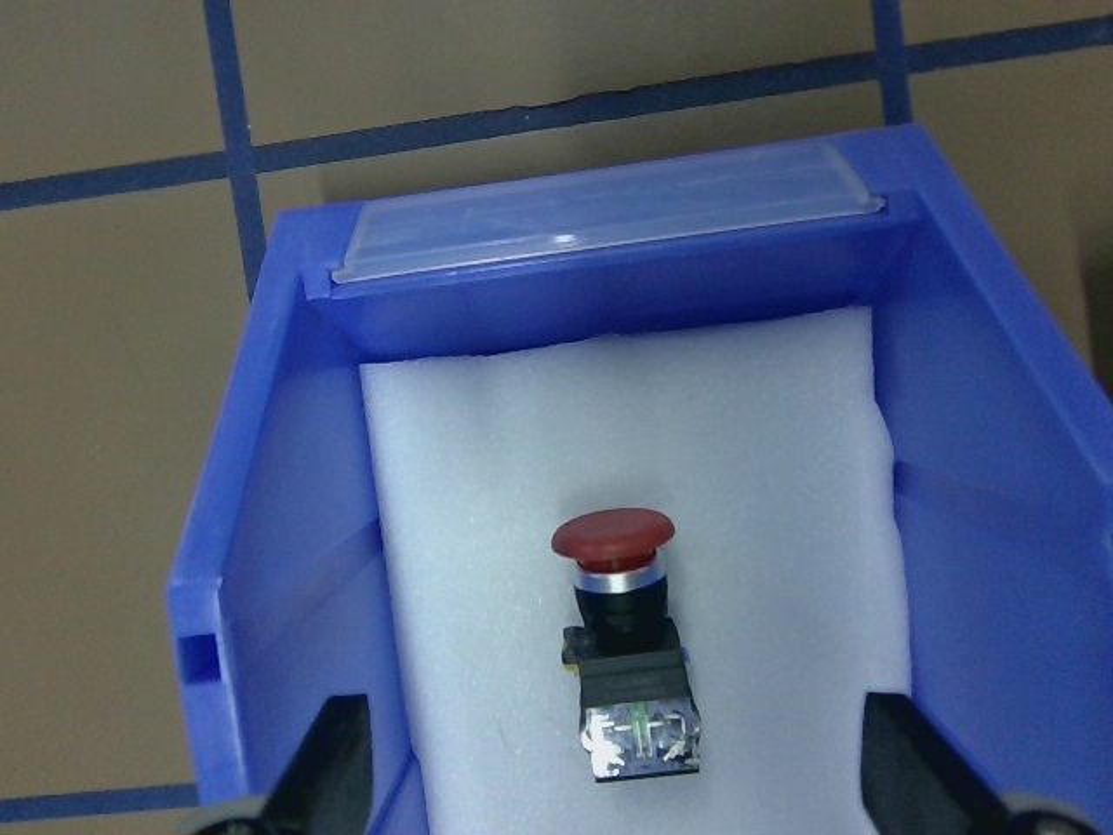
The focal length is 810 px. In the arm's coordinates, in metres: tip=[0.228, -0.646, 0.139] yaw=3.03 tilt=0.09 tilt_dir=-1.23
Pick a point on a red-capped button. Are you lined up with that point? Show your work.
Red-capped button: pixel (616, 540)
Going straight down, the gripper lands at: (615, 603)
Error right in the picture ~ 0.001 m
Error up in the picture ~ 0.019 m
Picture right, in the arm's axes = (cos(yaw), sin(yaw)) = (cos(3.03), sin(3.03)) = (-0.994, 0.111)
Picture up, in the arm's axes = (-sin(yaw), cos(yaw)) = (-0.111, -0.994)
Move = error right * picture right + error up * picture up = 0.001 * (-0.994, 0.111) + 0.019 * (-0.111, -0.994) = (-0.003, -0.019) m
New position = tip + move = (0.228, -0.646) + (-0.003, -0.019) = (0.225, -0.665) m
Length of the move = sqrt((-0.003)**2 + (-0.019)**2) = 0.019 m
Lined up (within 0.02 m)? 0.019 < 0.02, so yes
